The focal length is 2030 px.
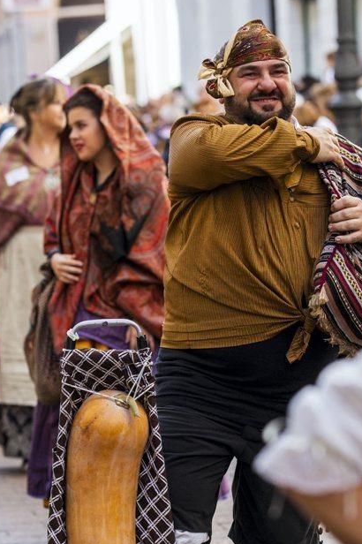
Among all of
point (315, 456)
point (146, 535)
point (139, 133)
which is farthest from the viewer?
point (139, 133)

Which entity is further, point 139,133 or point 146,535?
point 139,133

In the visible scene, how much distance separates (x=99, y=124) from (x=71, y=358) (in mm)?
2169

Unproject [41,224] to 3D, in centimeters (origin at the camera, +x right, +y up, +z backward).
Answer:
(-67, 23, -983)

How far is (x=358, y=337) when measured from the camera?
5.45m

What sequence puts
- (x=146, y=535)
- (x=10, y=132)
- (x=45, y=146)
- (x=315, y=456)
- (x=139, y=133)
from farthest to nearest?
(x=10, y=132) → (x=45, y=146) → (x=139, y=133) → (x=146, y=535) → (x=315, y=456)

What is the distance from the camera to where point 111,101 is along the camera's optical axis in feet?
24.2

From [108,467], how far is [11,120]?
8.09m

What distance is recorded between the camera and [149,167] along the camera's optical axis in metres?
7.47

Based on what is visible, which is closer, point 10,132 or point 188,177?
point 188,177

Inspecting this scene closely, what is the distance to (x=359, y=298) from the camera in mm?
5387

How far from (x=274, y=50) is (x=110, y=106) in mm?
1880

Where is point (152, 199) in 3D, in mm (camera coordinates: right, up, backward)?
(-106, 270, -7523)

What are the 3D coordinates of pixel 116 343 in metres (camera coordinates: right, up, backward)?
(-0.24, -0.26, -7.46)

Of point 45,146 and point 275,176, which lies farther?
point 45,146

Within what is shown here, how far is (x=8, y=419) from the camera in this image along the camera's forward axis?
10.5 m

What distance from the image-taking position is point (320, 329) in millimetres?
5483

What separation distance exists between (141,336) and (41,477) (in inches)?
127

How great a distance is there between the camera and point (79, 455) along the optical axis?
5189mm

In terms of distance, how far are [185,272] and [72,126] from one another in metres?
1.99

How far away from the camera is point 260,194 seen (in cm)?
546

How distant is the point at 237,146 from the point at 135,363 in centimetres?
63

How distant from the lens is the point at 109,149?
7.46 meters
